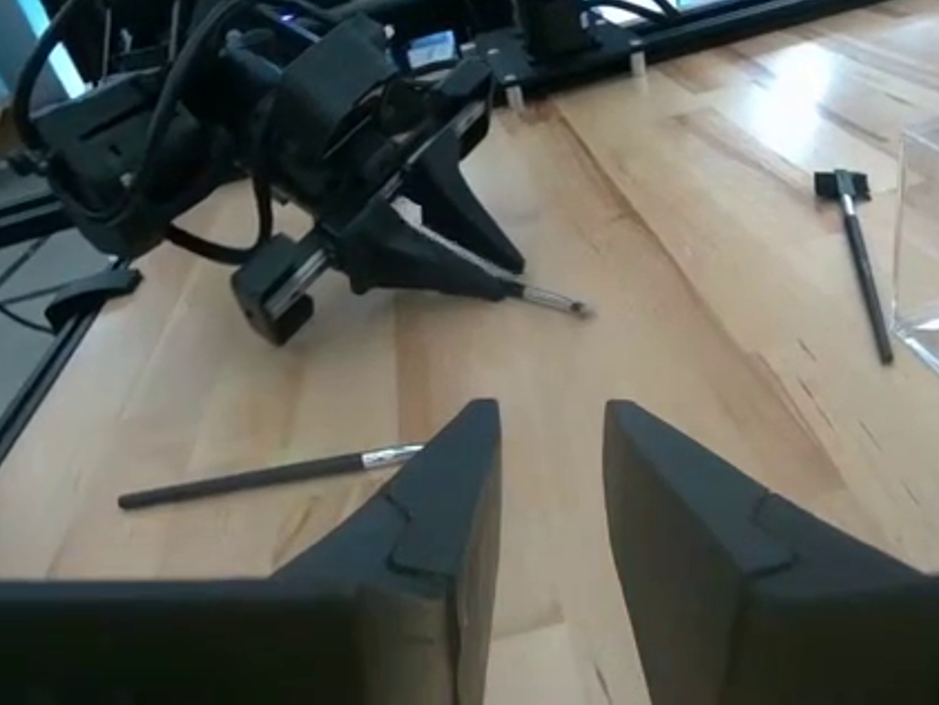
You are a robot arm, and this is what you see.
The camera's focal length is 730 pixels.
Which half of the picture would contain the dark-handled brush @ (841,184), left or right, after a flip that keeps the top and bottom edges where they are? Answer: left
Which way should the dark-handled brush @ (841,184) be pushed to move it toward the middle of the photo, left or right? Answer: left
